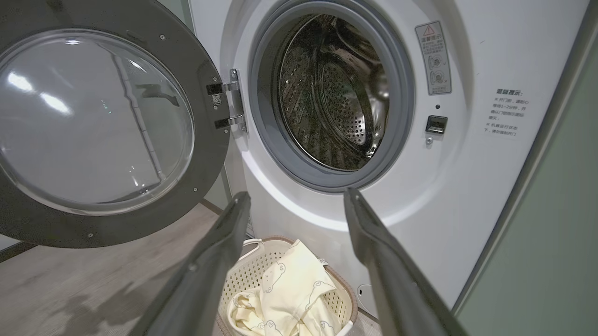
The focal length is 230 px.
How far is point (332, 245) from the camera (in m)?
0.498
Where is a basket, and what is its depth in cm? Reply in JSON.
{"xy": [244, 276], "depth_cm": 56.1}
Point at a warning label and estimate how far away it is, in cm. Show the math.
Pixel: (428, 31)
Edges: (427, 23), (442, 93)
Size in pixels = √((442 − 427)² + (93 − 23)²) = 72 px
Actual size ≈ 8.2 cm
Distance = focal length × actual size / size in pixels = 230 × 8.2 / 72 = 26.2 cm
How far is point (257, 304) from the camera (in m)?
0.492
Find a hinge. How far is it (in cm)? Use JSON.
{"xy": [231, 87], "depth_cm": 49.5}
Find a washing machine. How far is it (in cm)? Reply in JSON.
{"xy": [376, 96], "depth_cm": 69.5}
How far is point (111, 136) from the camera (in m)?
0.409
